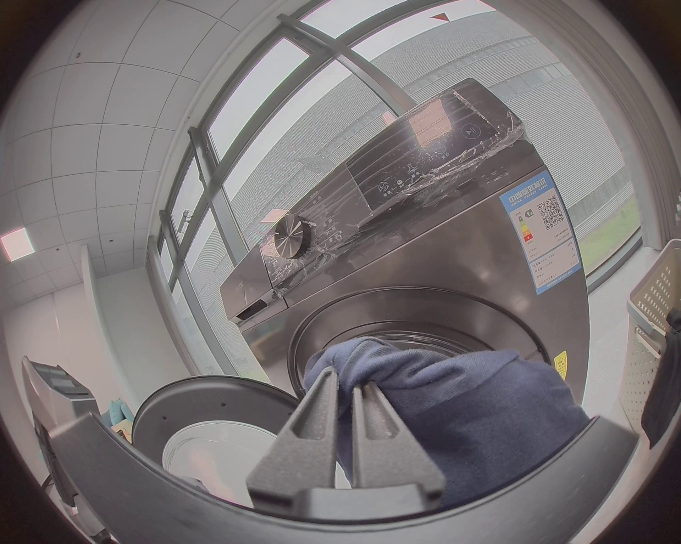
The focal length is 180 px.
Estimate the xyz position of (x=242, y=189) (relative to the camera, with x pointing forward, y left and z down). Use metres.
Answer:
(1.360, 0.835, -0.689)

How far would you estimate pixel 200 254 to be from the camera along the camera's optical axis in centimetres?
185.1

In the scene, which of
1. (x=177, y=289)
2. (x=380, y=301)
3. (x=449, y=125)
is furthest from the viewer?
(x=177, y=289)

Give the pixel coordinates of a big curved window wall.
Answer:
(284, 135)

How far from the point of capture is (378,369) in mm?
70

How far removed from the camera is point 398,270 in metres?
0.20

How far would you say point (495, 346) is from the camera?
16.9 cm

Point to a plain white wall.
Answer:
(121, 333)

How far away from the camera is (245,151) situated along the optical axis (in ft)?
4.18

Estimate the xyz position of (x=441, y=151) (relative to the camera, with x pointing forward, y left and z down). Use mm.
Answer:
(142, -94, -114)

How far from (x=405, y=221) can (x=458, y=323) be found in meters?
0.13

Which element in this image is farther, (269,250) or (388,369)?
(269,250)

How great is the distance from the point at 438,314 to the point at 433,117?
21.3cm

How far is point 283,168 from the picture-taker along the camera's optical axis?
113.2cm

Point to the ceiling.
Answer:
(93, 105)

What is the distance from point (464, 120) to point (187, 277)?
10.222 ft

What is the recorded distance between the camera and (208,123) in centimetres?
136.2

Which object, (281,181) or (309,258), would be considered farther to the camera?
(281,181)

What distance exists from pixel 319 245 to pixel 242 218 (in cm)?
150.2

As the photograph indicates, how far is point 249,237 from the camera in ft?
4.64
